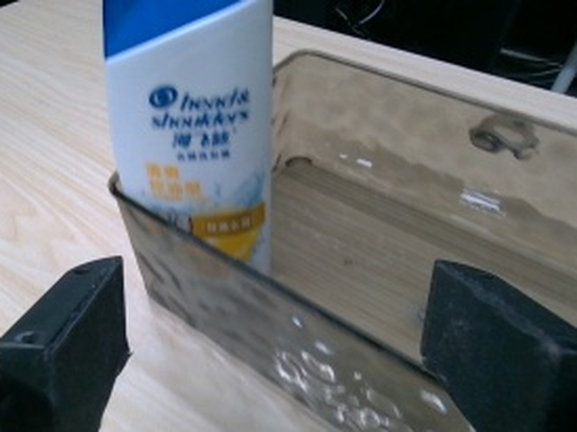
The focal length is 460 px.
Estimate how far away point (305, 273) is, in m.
0.25
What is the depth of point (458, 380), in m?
0.09
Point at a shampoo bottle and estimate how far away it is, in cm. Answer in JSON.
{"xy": [191, 116], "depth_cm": 15.4}
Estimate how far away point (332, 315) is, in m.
0.14
